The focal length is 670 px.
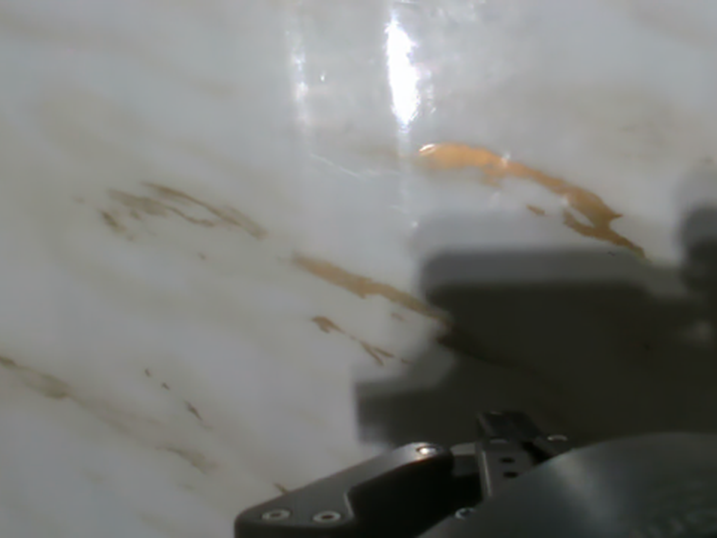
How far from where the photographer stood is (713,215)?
290mm

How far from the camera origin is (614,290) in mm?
299

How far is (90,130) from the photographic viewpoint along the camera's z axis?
0.31 m

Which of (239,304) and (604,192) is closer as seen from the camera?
(604,192)

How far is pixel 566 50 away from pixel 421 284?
11.9 cm

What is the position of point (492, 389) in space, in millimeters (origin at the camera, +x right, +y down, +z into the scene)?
(62, 56, 311)

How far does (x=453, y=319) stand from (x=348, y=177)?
0.08 m

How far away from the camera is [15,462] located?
337mm

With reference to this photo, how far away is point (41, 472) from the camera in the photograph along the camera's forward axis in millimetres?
337

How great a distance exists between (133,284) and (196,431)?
0.08m

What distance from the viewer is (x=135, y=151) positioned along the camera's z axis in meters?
0.31

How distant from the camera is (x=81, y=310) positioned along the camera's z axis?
0.32m

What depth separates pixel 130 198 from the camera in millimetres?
313

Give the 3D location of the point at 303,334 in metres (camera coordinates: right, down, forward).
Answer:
(-0.025, 0.030, 0.315)

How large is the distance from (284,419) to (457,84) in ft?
0.57

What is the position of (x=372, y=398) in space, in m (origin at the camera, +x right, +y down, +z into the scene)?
(0.007, 0.061, 0.317)

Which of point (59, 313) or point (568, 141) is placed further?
point (59, 313)

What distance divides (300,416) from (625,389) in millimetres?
151

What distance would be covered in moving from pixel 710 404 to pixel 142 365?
0.865 feet

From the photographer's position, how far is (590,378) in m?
0.31
